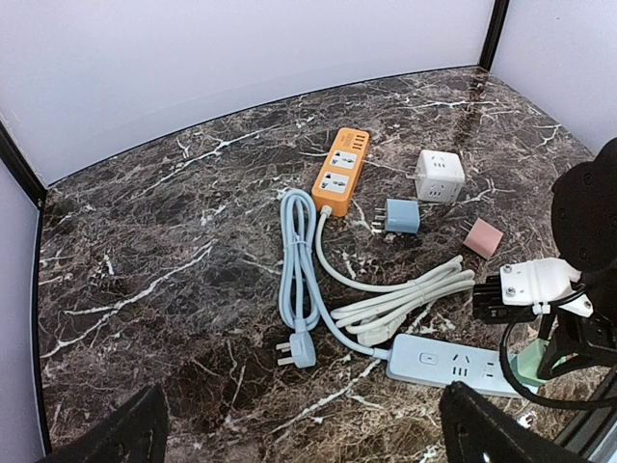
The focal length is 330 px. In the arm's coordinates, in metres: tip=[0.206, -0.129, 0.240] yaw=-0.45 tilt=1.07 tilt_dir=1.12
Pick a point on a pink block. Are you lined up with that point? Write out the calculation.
Pink block: at (483, 240)
Where the gripper would land if lowered vertically: (308, 437)
Gap right in the picture ≈ 0.228 m
Gap up in the picture ≈ 0.209 m
Picture right, in the arm's axes = (cos(yaw), sin(yaw)) = (cos(-0.45), sin(-0.45)) = (0.900, -0.435)
Picture up, in the arm's axes = (-sin(yaw), cos(yaw)) = (0.435, 0.900)
Move = gap right × picture right + gap up × picture up = 0.228 × (0.900, -0.435) + 0.209 × (0.435, 0.900) = (0.296, 0.089) m
Goal = tip + move = (0.206, -0.129) + (0.296, 0.089) = (0.502, -0.040) m
Distance to move = √(0.296² + 0.089²) = 0.309 m
Lined up (within 0.02 m)? 0.309 ≥ 0.02, so no
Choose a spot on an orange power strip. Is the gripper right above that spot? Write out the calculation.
Orange power strip: at (337, 178)
Where the gripper would land if lowered vertically: (308, 437)
Gap right in the picture ≈ 0.045 m
Gap up in the picture ≈ 0.313 m
Picture right, in the arm's axes = (cos(yaw), sin(yaw)) = (cos(-0.45), sin(-0.45)) = (0.900, -0.435)
Picture up, in the arm's axes = (-sin(yaw), cos(yaw)) = (0.435, 0.900)
Move = gap right × picture right + gap up × picture up = 0.045 × (0.900, -0.435) + 0.313 × (0.435, 0.900) = (0.177, 0.262) m
Goal = tip + move = (0.206, -0.129) + (0.177, 0.262) = (0.383, 0.133) m
Distance to move = √(0.177² + 0.262²) = 0.316 m
Lined up (within 0.02 m)? 0.316 ≥ 0.02, so no
